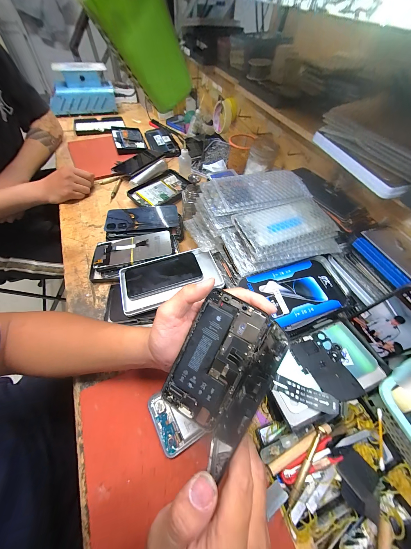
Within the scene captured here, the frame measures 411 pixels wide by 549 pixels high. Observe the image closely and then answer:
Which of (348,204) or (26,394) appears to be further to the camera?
(26,394)

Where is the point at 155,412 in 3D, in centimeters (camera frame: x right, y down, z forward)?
(-6.9, 19.4, 28.0)

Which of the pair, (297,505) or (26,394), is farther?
(26,394)

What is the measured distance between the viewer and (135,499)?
0.234 m

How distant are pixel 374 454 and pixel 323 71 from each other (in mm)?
663

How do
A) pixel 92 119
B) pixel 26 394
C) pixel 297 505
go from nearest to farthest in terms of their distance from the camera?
pixel 297 505 → pixel 26 394 → pixel 92 119

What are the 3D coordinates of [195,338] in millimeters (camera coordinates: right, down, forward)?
(-11, 71, 222)

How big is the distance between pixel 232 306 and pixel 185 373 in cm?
9.2

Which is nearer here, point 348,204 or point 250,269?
point 250,269

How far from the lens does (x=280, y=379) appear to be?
11.49 inches

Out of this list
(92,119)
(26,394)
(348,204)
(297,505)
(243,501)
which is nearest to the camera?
(243,501)

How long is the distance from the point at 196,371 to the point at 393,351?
0.298 metres

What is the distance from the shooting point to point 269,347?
20.1 centimetres

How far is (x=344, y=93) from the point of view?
37.3 cm

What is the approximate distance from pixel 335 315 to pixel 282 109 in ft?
1.460

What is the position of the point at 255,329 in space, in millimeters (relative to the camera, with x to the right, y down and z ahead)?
(51, 57, 206)

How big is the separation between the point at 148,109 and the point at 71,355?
3.153 ft

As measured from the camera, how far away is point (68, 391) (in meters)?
0.416

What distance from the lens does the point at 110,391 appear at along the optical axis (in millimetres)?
291

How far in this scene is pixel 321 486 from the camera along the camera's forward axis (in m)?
0.248

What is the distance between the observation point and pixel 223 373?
0.698 ft

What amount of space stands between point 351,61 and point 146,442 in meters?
0.763

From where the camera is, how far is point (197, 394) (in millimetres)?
218
